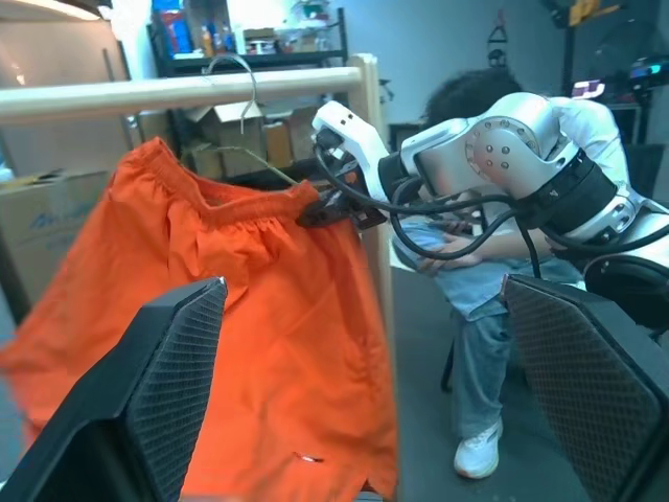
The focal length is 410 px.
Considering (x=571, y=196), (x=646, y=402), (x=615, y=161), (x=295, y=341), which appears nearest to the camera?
(x=646, y=402)

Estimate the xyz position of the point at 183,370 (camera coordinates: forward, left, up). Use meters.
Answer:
(0.076, 0.028, -0.022)

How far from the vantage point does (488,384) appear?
1.039m

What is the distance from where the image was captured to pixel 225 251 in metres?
0.402

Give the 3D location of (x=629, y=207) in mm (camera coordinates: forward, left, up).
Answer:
(299, -217, 33)

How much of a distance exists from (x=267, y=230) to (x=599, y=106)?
3.048ft

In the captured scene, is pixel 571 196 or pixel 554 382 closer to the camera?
pixel 554 382

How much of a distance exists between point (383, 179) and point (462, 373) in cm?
83.6

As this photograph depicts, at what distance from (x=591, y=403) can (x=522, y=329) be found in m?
0.026

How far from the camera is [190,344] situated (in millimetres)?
80

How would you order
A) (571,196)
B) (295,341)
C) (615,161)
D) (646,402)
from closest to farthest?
(646,402) < (571,196) < (295,341) < (615,161)

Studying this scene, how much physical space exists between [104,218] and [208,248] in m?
0.109

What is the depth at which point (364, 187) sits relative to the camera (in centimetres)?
37.4

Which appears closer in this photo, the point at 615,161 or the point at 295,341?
the point at 295,341

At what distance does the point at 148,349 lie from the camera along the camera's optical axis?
68mm

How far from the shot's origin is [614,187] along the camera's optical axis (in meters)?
0.305

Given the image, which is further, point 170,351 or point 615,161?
point 615,161

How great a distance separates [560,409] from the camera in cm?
8.2

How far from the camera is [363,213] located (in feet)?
1.308

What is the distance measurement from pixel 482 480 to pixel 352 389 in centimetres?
89.2

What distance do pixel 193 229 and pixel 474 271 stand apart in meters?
0.739

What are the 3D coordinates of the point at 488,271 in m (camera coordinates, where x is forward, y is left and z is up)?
(0.968, -0.360, -0.044)

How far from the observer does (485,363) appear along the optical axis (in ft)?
3.323
